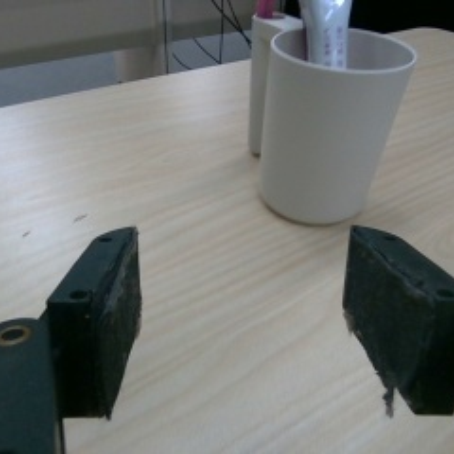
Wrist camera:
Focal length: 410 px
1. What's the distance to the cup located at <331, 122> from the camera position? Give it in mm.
Around 205 mm.
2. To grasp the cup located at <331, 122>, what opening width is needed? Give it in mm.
I'd put it at 69 mm.
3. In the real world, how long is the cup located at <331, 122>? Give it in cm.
around 11.6 cm
